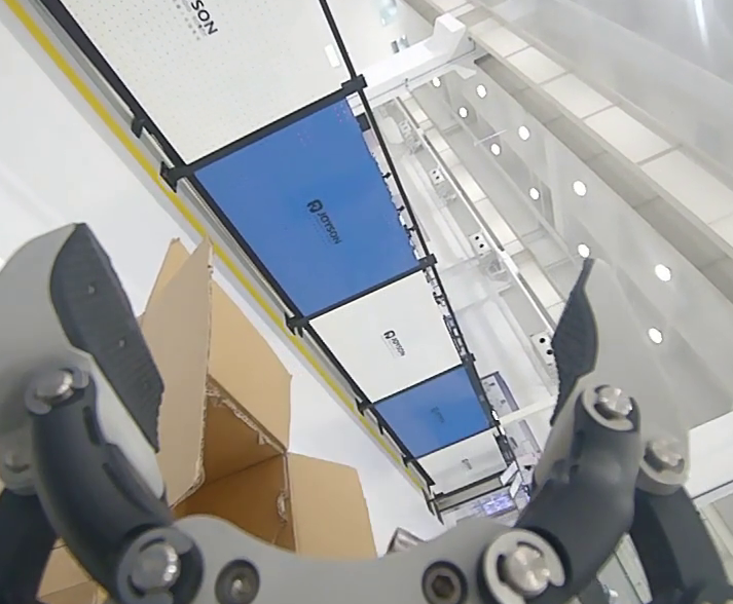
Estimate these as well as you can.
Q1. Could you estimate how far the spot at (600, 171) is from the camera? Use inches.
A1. 319.3in

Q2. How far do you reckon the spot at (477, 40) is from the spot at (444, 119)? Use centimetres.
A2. 170.3cm

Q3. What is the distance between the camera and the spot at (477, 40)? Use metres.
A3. 8.739m

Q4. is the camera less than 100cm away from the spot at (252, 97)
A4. no

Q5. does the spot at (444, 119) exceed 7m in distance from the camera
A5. yes

